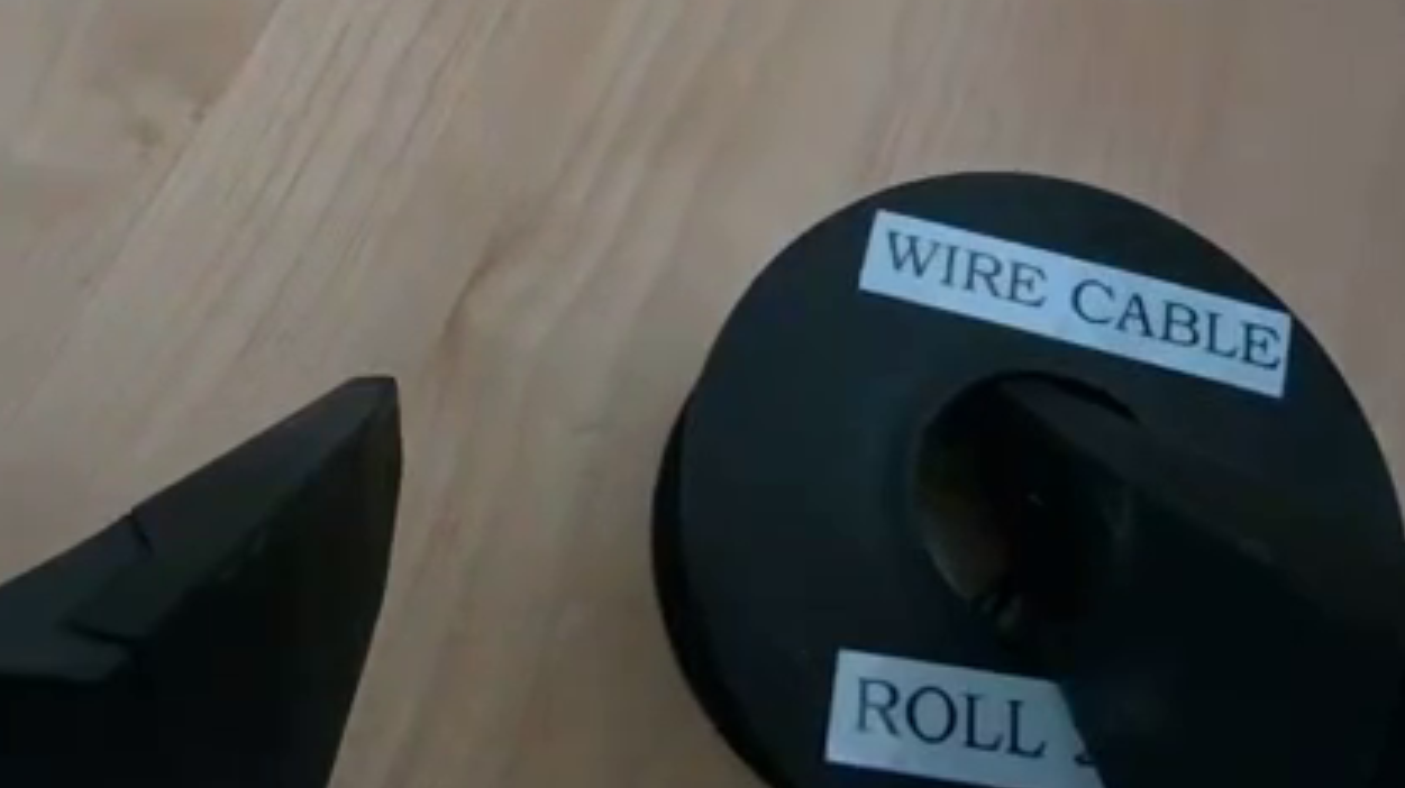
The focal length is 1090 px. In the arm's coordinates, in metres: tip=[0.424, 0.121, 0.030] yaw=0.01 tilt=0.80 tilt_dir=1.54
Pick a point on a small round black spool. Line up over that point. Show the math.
Small round black spool: at (796, 564)
Where the gripper would land: (697, 428)
Gap right in the picture ≈ 0.008 m
Gap up in the picture ≈ -0.014 m
Picture right, in the arm's axes = (cos(yaw), sin(yaw)) = (cos(0.01), sin(0.01)) = (1.000, 0.010)
Picture up, in the arm's axes = (-sin(yaw), cos(yaw)) = (-0.010, 1.000)
Move = gap right × picture right + gap up × picture up = 0.008 × (1.000, 0.010) + (-0.014) × (-0.010, 1.000) = (0.008, -0.014) m
New position = tip + move = (0.424, 0.121) + (0.008, -0.014) = (0.432, 0.107) m
Length of the move = √(0.008² + (-0.014)²) = 0.016 m
Lined up to begin with (within 0.02 m)? 0.016 < 0.02, so yes
